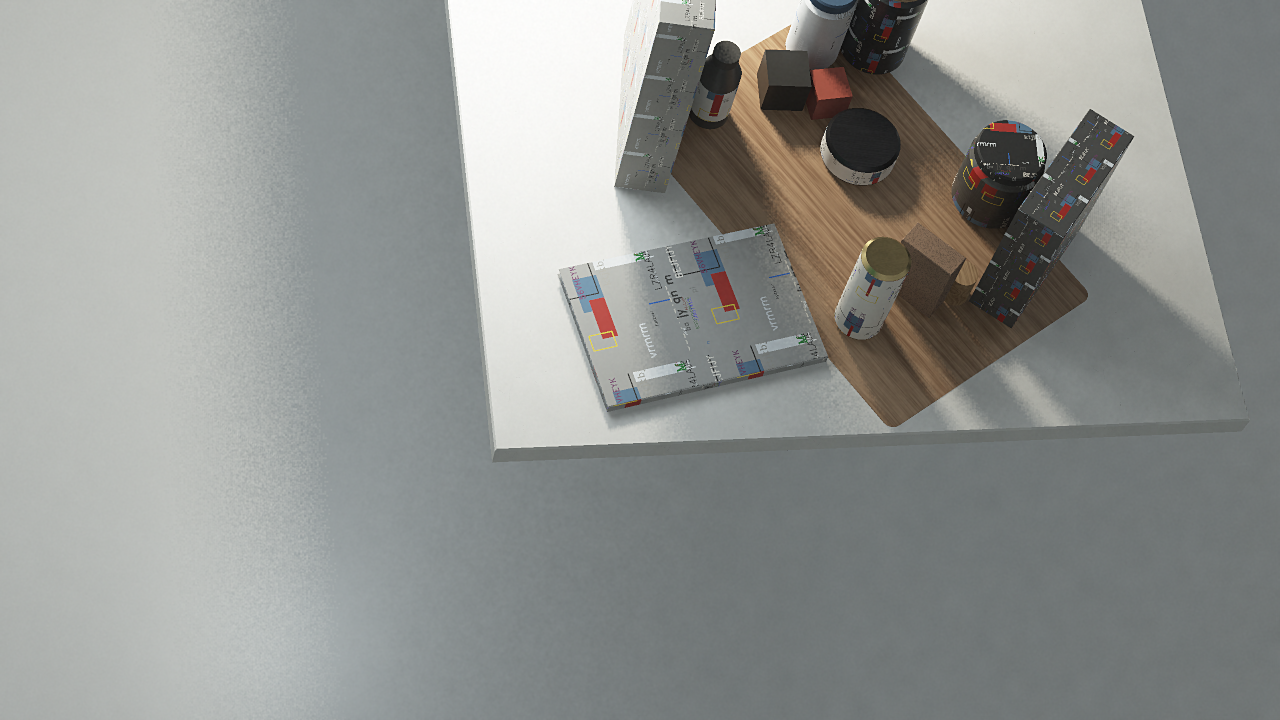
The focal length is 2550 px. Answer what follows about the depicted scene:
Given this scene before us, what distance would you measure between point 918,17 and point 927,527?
916 millimetres

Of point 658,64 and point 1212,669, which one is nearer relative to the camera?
point 658,64

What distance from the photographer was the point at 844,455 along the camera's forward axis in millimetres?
3534

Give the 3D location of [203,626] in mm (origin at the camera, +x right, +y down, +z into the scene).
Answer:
(-559, 341, 3271)

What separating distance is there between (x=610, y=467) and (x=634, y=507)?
6.6 cm

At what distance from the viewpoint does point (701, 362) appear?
105.42 inches

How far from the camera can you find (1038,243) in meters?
2.634

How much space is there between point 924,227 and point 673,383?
316mm

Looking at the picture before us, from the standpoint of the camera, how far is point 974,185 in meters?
2.774

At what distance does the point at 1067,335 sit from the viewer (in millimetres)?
2778

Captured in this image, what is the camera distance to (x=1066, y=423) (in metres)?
2.725

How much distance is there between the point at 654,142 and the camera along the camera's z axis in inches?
106.24

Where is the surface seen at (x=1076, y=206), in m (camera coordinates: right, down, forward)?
(0.448, -0.158, 2.624)

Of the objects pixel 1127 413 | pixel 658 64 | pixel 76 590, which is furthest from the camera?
pixel 76 590

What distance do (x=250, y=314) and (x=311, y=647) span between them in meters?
0.495

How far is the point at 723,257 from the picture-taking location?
108.01 inches

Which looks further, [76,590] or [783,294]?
[76,590]

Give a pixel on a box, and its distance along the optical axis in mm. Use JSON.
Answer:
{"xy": [659, 86], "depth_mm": 2609}
